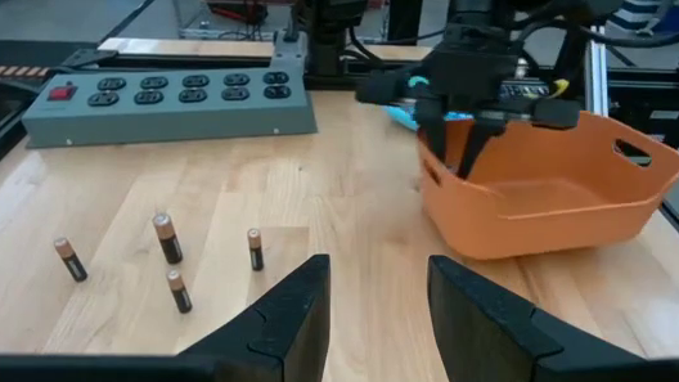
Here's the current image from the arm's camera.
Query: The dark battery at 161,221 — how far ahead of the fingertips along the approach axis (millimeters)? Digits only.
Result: 212
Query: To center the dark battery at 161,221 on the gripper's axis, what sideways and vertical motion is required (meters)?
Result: 0.16 to the left, 0.07 down
